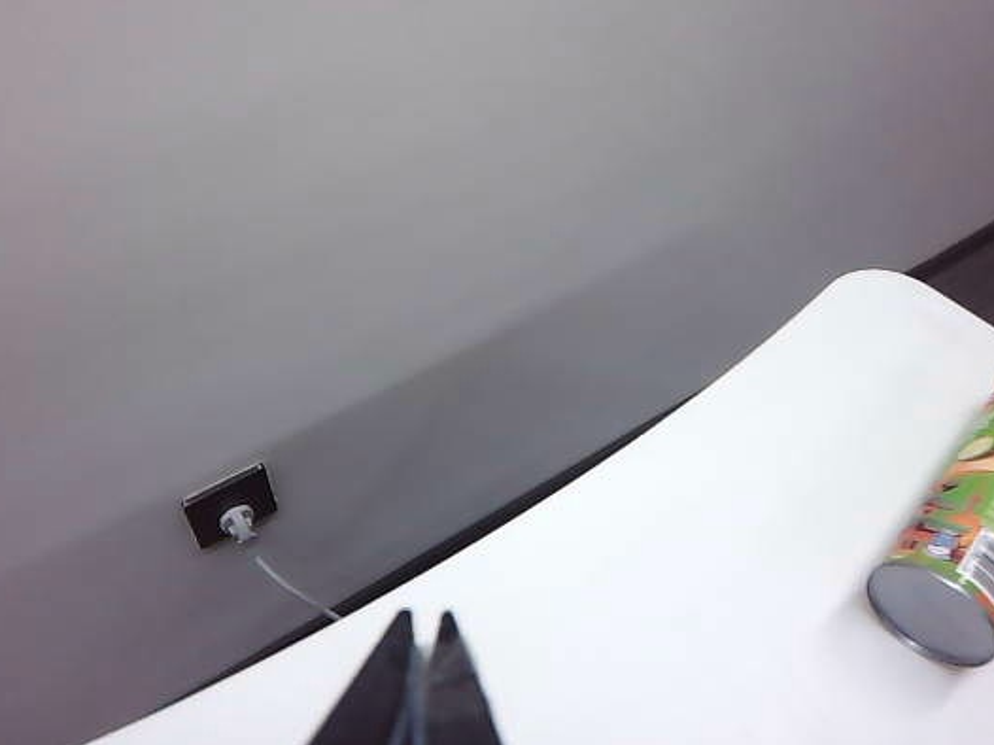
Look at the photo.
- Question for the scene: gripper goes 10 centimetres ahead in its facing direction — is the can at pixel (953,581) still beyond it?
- yes
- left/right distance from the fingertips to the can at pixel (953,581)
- 23.0 centimetres to the right
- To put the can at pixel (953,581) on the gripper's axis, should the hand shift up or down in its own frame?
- down
